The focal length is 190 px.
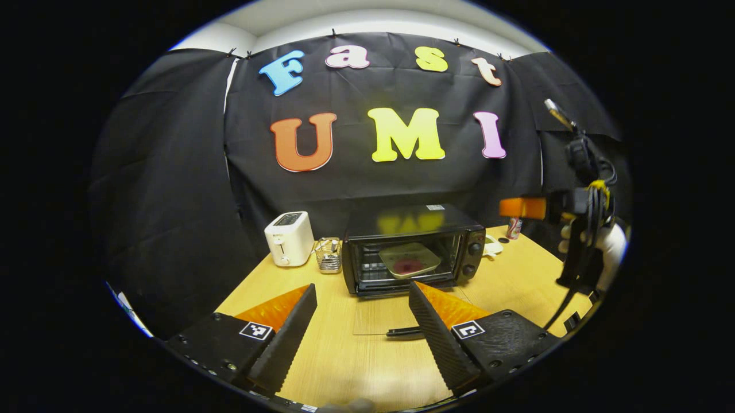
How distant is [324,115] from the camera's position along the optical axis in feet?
2.398

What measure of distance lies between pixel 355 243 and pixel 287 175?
58.9cm

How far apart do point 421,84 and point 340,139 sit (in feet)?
1.820

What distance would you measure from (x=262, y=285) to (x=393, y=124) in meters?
0.902

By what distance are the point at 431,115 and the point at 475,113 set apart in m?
0.266

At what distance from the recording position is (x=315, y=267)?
0.571m

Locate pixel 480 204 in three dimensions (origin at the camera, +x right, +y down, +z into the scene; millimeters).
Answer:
(604, -38, 827)

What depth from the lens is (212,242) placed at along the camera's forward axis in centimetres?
60.2

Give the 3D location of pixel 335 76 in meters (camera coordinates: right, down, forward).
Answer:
(-0.151, -0.760, 0.669)

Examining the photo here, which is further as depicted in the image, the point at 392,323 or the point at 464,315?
the point at 392,323

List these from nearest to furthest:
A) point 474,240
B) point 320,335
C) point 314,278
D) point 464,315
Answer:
point 464,315 → point 320,335 → point 474,240 → point 314,278

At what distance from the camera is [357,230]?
416 mm

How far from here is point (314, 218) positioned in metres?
0.837

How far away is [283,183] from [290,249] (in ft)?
1.313

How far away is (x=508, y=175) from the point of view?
0.780 metres

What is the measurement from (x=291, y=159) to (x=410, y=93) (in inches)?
27.32

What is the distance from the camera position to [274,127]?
2.343 ft

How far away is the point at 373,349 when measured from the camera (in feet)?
0.873

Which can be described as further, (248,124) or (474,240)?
(248,124)

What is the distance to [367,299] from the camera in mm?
423

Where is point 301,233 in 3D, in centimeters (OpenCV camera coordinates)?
(-21.5, 8.6, 59.0)

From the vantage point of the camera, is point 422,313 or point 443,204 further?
point 443,204

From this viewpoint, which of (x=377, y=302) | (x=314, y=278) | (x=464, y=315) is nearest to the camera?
(x=464, y=315)
